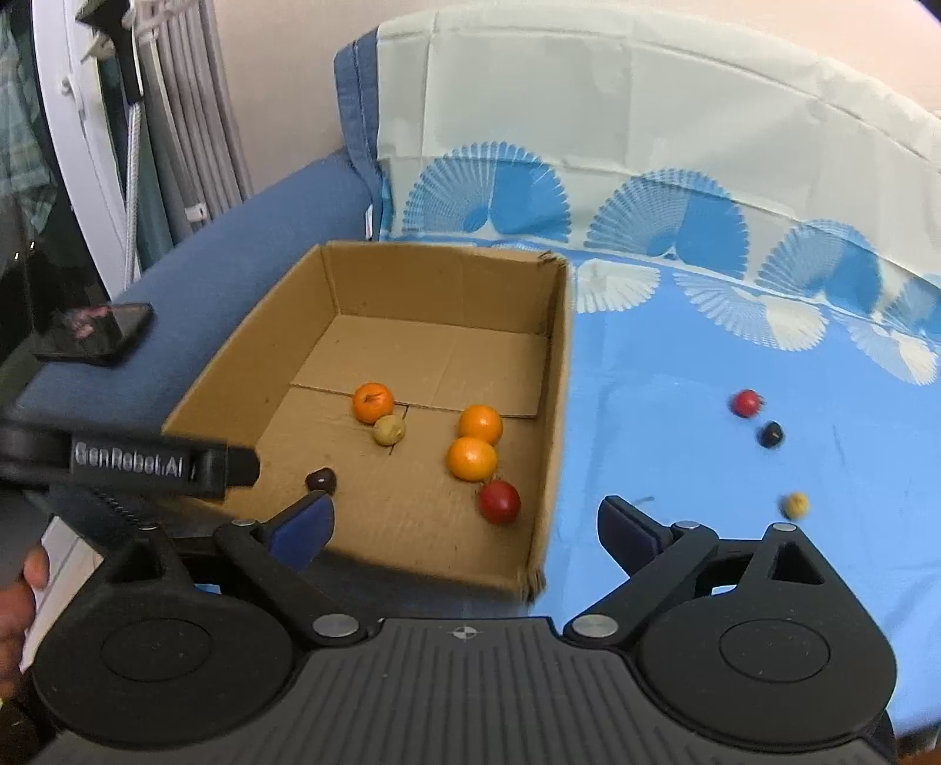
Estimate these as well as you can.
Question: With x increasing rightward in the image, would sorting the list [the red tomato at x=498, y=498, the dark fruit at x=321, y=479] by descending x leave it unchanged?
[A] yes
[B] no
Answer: A

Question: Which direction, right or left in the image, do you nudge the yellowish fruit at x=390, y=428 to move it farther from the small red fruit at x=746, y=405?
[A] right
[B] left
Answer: B

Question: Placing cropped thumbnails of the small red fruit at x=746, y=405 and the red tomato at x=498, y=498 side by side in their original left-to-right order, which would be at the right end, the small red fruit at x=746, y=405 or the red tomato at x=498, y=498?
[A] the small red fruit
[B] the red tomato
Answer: A

